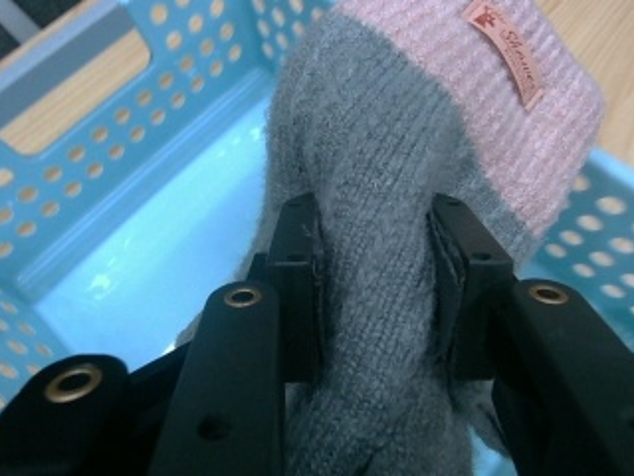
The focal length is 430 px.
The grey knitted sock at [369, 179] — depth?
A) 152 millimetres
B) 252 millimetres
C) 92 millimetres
C
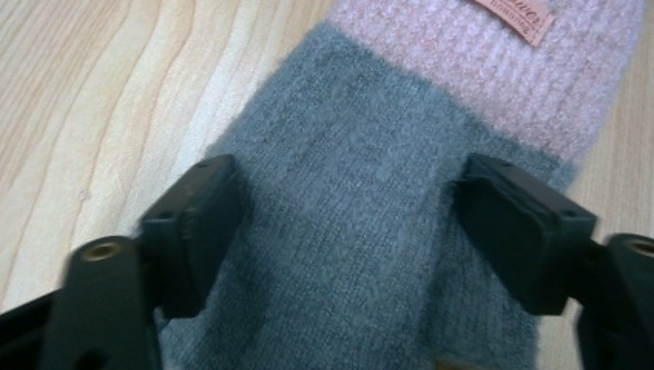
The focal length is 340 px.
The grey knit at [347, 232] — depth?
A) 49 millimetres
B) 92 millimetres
B
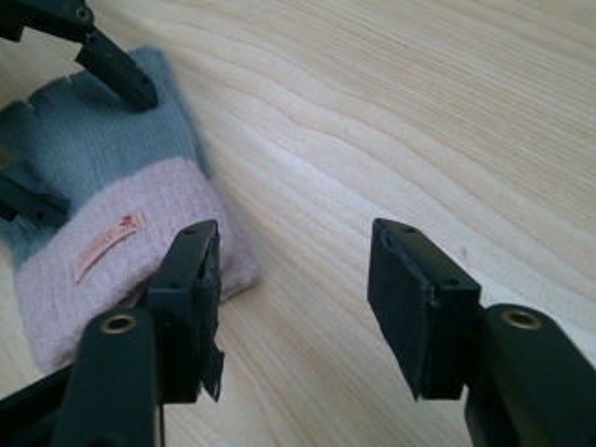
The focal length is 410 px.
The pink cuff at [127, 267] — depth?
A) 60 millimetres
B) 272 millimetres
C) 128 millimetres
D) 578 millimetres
C
